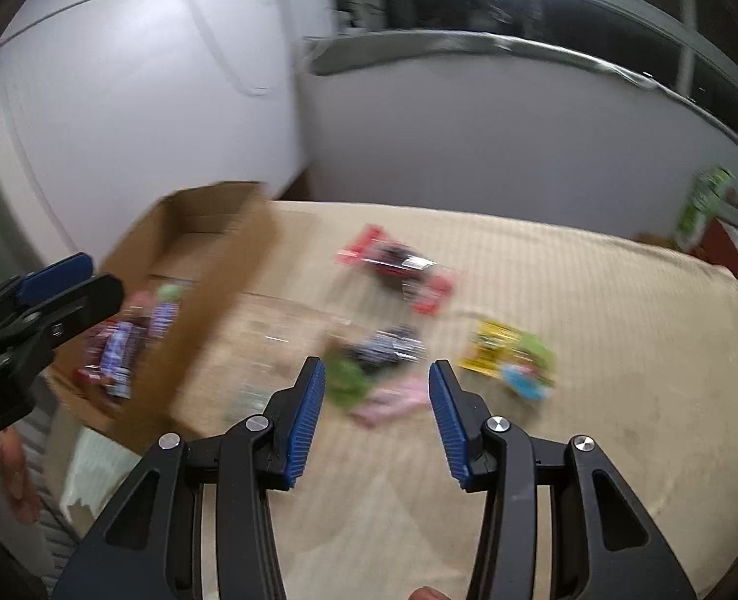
the point at (x=351, y=164) vs the tabletop at (x=593, y=372) closest: The tabletop at (x=593, y=372)
depth at the point at (x=623, y=366): 16 centimeters
the point at (x=189, y=384) distance from lens: 16 centimeters
closer to camera (the point at (x=344, y=268) vs the point at (x=297, y=311)): The point at (x=297, y=311)
the point at (x=307, y=79) range from camera: 56 centimeters
the point at (x=498, y=298) distance to camera: 22 centimeters
